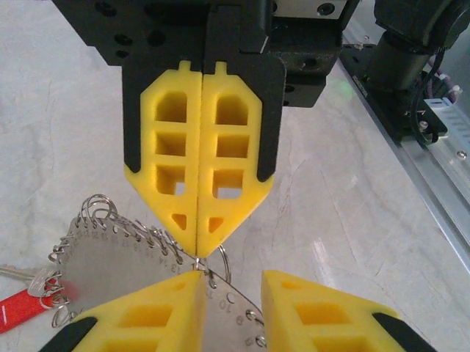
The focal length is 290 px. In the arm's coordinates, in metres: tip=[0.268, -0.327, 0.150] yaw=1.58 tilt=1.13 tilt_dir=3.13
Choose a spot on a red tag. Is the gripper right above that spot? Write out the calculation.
Red tag: at (20, 307)
Spot straight below the gripper: (230, 301)
Error right in the image ≈ -0.139 m
Error up in the image ≈ 0.021 m (measured in the arm's xy plane; from this camera angle, the point appears below the landing spot)
Image right, in the arm's axes = (cos(yaw), sin(yaw)) = (cos(1.58), sin(1.58)) = (-0.009, 1.000)
Image up, in the arm's axes = (-sin(yaw), cos(yaw)) = (-1.000, -0.009)
Move = error right × image right + error up × image up = -0.139 × (-0.009, 1.000) + 0.021 × (-1.000, -0.009) = (-0.020, -0.139) m
Target = tip + move = (0.268, -0.327) + (-0.020, -0.139) = (0.248, -0.466) m
Distance to move = √((-0.020)² + (-0.139)²) = 0.140 m
Lined up (within 0.02 m)? 0.140 ≥ 0.02, so no
